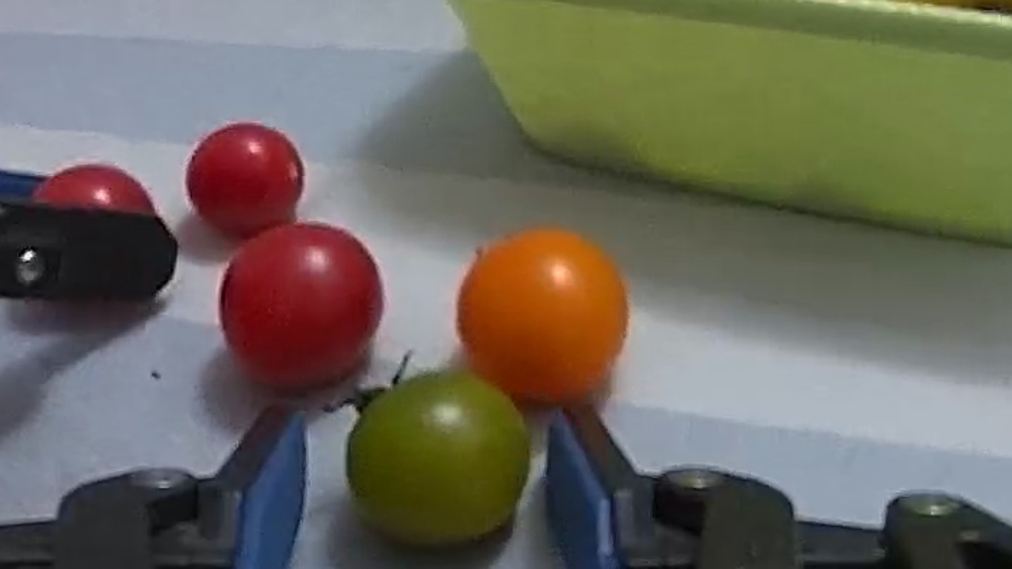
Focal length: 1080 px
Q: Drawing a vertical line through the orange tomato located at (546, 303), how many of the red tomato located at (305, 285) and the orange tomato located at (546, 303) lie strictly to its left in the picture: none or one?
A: one
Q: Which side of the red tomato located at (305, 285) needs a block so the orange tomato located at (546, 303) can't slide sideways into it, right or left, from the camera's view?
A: right
